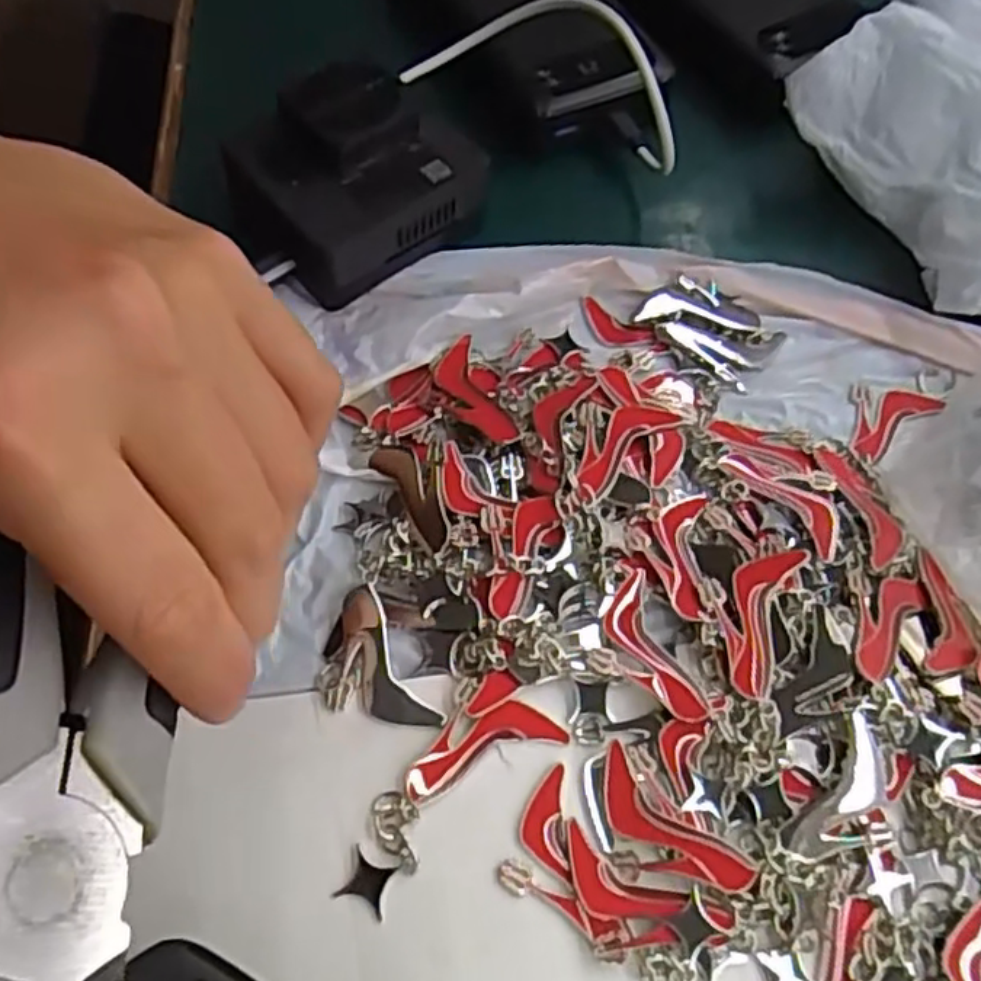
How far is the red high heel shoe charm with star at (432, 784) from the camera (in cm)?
23.7
